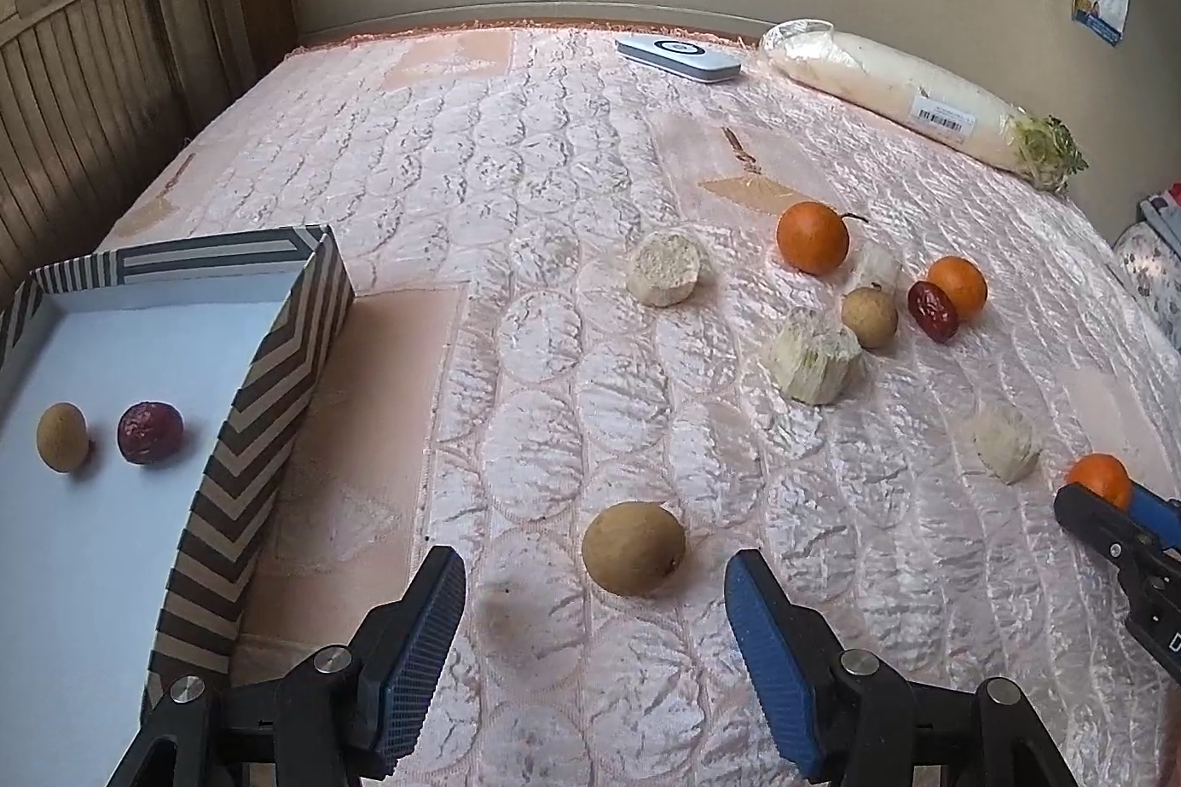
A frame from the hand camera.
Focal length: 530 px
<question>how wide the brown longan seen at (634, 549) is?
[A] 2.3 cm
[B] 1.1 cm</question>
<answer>A</answer>
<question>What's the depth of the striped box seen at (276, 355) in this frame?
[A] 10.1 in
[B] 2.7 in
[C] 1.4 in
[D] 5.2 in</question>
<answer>D</answer>
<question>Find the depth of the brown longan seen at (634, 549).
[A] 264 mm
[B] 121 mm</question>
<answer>B</answer>
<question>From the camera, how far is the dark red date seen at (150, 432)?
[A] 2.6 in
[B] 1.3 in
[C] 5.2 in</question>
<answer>C</answer>
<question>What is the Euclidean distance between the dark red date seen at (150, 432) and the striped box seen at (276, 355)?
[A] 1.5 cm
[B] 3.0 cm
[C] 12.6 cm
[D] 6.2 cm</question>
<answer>D</answer>
